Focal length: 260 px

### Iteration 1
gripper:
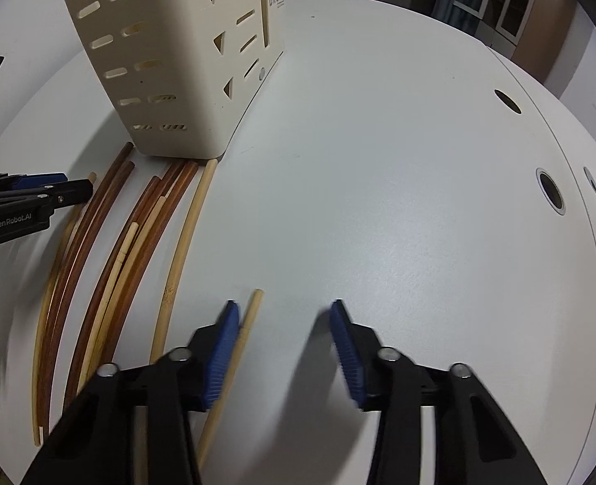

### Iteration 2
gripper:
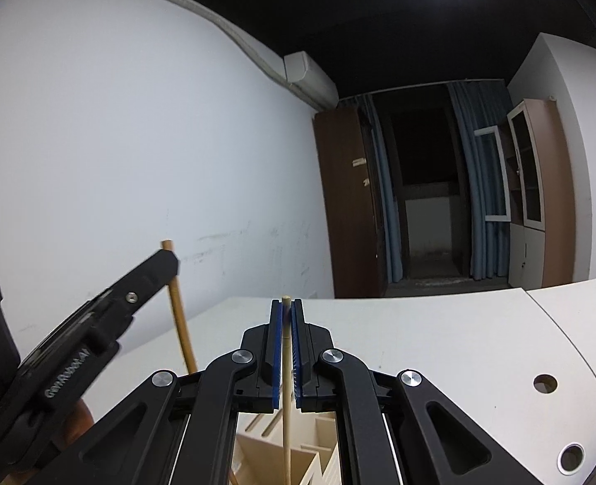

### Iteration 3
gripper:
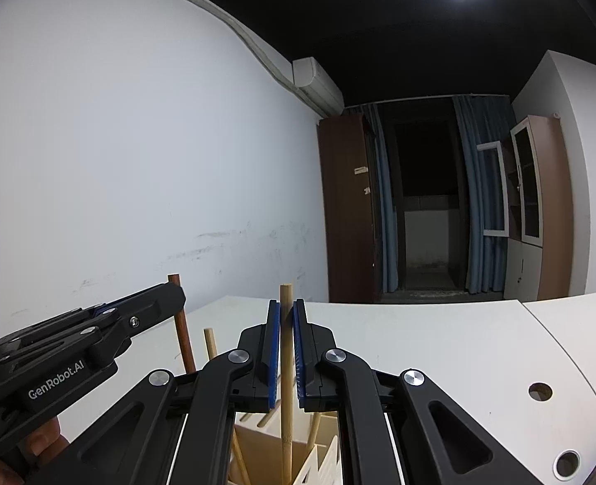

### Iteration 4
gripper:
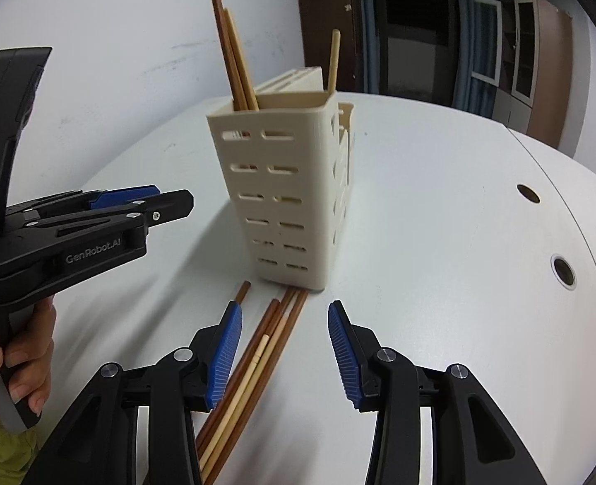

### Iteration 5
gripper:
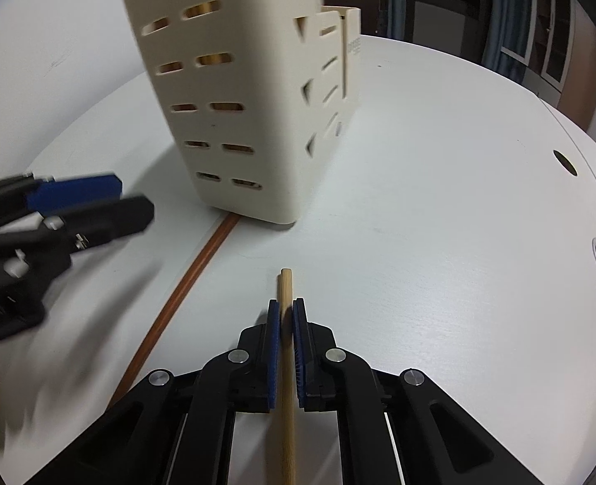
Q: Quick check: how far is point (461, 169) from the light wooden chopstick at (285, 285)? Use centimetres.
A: Just about 17.0 centimeters.
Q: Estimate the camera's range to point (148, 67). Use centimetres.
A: It's 8.5 centimeters away.
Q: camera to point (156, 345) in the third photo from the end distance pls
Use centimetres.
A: That's 58.1 centimeters.
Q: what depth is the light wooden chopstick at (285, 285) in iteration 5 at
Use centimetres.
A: Approximately 12.5 centimeters.
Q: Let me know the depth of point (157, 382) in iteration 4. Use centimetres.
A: It's about 5.9 centimeters away.
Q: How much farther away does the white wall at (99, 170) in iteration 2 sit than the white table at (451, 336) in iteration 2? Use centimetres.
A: That's about 10.4 centimeters.
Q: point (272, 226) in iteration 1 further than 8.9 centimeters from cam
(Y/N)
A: Y
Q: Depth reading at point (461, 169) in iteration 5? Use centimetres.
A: Depth: 17.3 centimeters.
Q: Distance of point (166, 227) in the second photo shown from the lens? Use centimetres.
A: The depth is 81.9 centimeters.
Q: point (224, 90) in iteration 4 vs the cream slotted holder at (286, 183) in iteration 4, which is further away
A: Point (224, 90) in iteration 4 lies farther out.
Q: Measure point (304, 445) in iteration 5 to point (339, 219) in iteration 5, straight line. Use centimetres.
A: That's roughly 12.1 centimeters.
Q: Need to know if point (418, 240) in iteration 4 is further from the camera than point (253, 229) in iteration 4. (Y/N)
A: Y
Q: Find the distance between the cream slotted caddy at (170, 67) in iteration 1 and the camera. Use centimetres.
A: The camera is 9.4 centimeters from the cream slotted caddy at (170, 67) in iteration 1.
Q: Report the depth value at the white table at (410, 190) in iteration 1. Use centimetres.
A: Looks like 16.2 centimeters.
